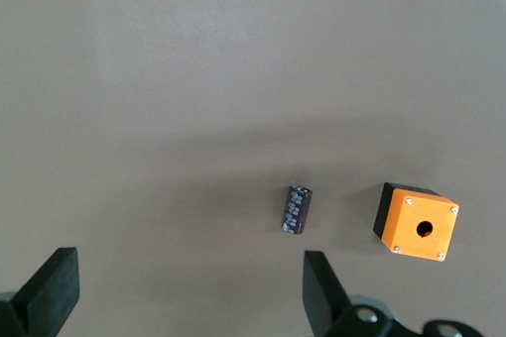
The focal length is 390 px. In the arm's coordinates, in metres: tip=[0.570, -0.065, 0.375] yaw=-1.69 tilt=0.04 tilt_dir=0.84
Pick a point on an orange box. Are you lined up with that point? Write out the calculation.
Orange box: pixel (418, 224)
Where the gripper would land: (217, 137)
Error right in the picture: about 0.264 m
Error up in the picture: about -0.113 m
Picture right, in the arm's axes = (cos(yaw), sin(yaw)) = (cos(-1.69), sin(-1.69)) = (-0.119, -0.993)
Picture up, in the arm's axes = (-sin(yaw), cos(yaw)) = (0.993, -0.119)
Move = error right * picture right + error up * picture up = 0.264 * (-0.119, -0.993) + (-0.113) * (0.993, -0.119) = (-0.144, -0.249) m
Target = tip + move = (0.570, -0.065) + (-0.144, -0.249) = (0.426, -0.314) m
Length of the move = sqrt((-0.144)^2 + (-0.249)^2) = 0.288 m
Lined up (within 0.02 m)? 0.288 >= 0.02, so no
